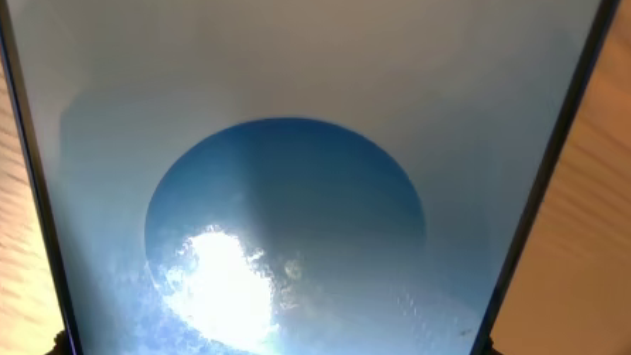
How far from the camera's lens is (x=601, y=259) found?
21.0 centimetres

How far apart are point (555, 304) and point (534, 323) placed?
0.013 m

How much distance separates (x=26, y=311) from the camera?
14.6 cm

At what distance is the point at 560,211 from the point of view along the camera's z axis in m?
0.187

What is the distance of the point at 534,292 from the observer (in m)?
0.209

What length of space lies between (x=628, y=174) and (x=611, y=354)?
0.124 meters

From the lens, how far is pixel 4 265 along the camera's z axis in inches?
5.33

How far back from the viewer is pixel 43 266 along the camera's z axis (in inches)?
5.47

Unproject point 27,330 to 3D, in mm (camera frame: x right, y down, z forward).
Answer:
(-101, 54, 149)

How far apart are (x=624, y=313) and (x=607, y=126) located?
0.119 m

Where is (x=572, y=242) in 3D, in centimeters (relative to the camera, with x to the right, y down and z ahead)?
(10.6, 2.7, 19.9)

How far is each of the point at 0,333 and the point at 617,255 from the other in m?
0.251

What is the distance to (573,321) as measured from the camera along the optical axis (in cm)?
22.9

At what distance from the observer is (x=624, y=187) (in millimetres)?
190

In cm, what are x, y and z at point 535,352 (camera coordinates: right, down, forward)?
(11.0, 8.9, 23.5)

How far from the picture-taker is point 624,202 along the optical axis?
0.195 meters
